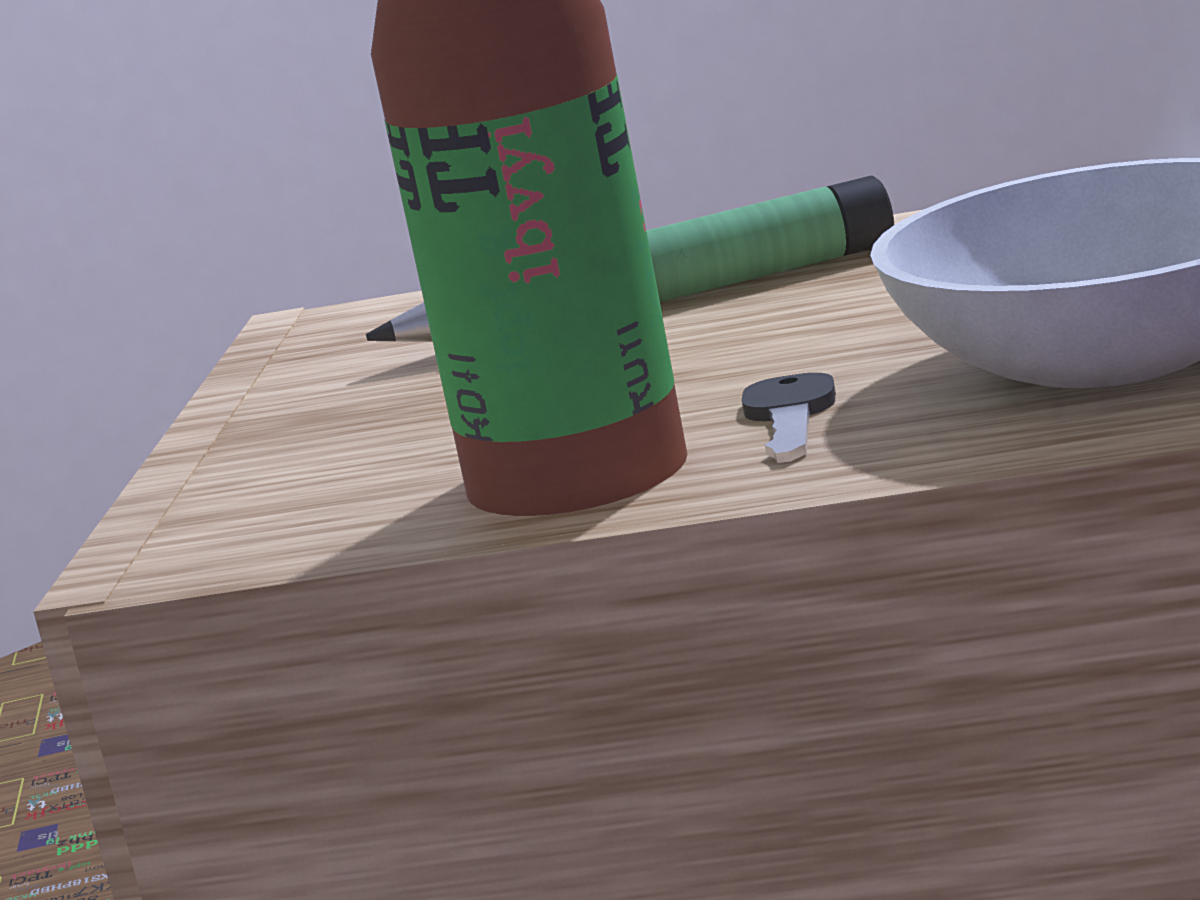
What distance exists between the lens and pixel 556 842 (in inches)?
18.85

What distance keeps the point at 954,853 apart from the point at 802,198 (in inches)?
7.31

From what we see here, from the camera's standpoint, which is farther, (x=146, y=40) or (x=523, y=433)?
(x=146, y=40)

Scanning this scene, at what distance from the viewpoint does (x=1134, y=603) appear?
453 mm

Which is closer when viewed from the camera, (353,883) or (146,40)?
(353,883)

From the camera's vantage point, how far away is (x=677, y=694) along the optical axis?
46.6cm

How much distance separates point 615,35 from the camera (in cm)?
442.4

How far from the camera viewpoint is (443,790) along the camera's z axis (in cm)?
47.7

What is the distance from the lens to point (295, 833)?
483 mm

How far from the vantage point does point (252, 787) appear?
480 millimetres

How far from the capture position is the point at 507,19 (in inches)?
17.56

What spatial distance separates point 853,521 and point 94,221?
11.682ft

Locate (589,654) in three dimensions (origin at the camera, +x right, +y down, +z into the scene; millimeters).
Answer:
(-2, 38, 465)

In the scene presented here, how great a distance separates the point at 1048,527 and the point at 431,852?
0.13 m

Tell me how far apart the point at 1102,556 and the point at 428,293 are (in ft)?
0.43

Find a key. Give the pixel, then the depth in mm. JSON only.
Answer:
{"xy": [788, 409], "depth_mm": 498}

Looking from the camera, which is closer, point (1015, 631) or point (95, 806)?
point (1015, 631)

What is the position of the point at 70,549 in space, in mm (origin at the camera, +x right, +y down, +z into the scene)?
(-827, 155, 3957)
